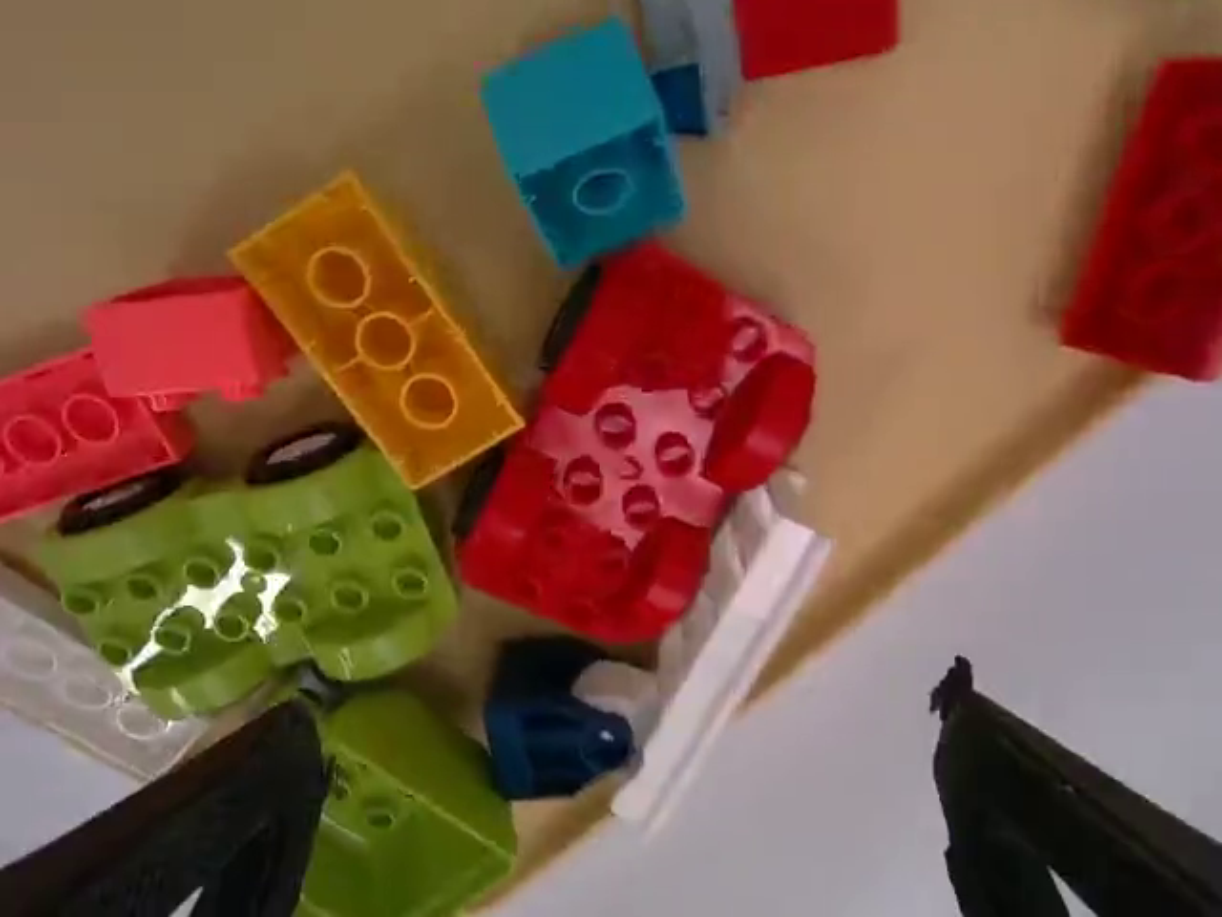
Query: How wide does the hand have to open to take the red wheeled block at (621, 459) (centimetres)?
Result: 5.3
Query: How wide does the hand have to open to take the orange block at (382, 335) (centimetres)?
Result: 3.3
Query: So which is larger, the orange block at (382, 335) or else the red wheeled block at (621, 459)?
Result: red wheeled block
Query: Please estimate the real-world length of the green wheeled block at (251, 575), taking its longest visible dimension. (Unit: centimetres)
Result: 9.4
Query: Tell me the distance between the camera and the orange block at (382, 335). (Unit: centimetres)
Result: 16.6
